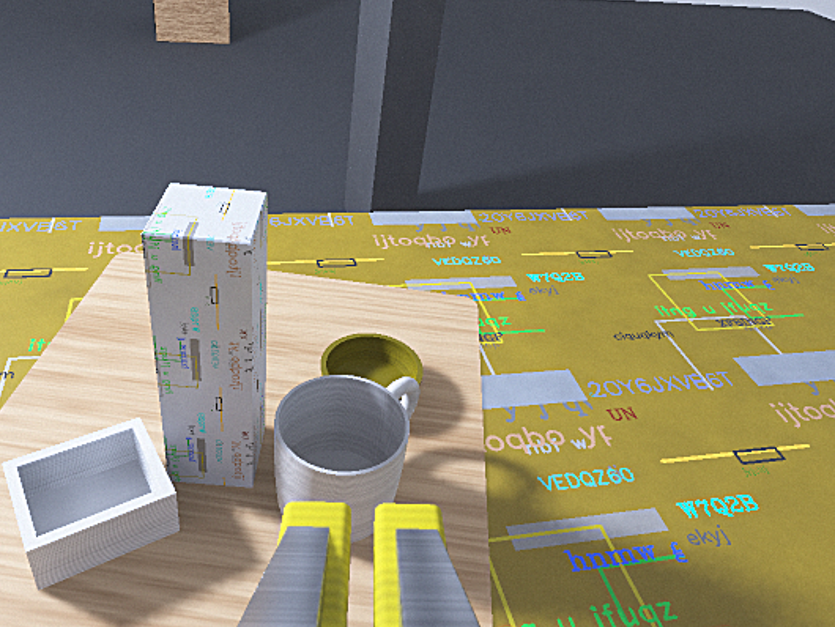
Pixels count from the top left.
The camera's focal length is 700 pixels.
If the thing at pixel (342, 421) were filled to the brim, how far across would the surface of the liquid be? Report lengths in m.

0.070 metres

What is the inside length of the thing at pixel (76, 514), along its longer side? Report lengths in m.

0.061 metres

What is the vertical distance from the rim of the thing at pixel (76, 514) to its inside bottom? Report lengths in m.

0.027 metres

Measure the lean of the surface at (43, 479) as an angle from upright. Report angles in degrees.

0 deg

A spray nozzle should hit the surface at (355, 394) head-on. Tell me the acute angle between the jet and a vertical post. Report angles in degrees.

89 deg

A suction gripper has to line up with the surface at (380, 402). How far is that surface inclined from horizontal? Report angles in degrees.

89 deg

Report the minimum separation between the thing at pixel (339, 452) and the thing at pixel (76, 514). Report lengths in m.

0.054 metres

